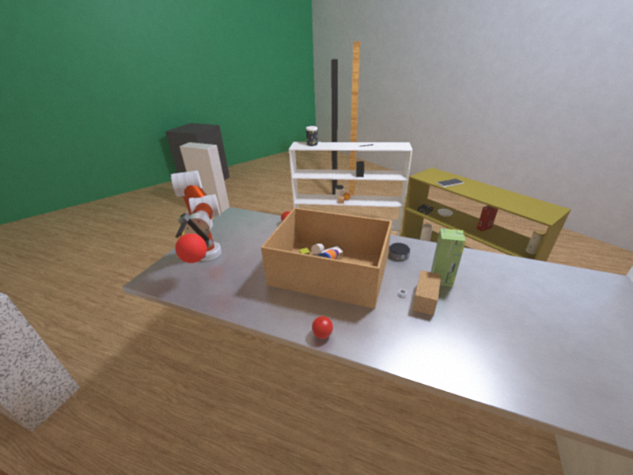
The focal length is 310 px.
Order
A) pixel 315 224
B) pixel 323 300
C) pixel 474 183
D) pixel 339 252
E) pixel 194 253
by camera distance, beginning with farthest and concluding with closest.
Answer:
pixel 474 183
pixel 315 224
pixel 339 252
pixel 323 300
pixel 194 253

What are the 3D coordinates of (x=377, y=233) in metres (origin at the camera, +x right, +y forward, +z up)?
(0.241, 1.202, 0.014)

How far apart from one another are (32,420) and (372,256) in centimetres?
178.8

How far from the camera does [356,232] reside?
48.43 inches

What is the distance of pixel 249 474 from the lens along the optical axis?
1.30 meters

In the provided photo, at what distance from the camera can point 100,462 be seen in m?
1.36

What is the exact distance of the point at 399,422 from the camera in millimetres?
1457

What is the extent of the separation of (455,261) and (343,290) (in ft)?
1.28

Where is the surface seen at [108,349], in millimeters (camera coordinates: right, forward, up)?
(-1262, 1861, -680)

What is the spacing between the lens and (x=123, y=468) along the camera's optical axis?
133.5 cm

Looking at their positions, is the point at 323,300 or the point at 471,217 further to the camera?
the point at 471,217

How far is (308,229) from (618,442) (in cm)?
105.5

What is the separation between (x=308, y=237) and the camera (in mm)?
1324

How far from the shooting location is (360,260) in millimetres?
1229

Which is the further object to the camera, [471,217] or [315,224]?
[471,217]

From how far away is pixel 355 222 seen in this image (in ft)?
3.96

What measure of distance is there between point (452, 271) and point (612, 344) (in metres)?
0.46
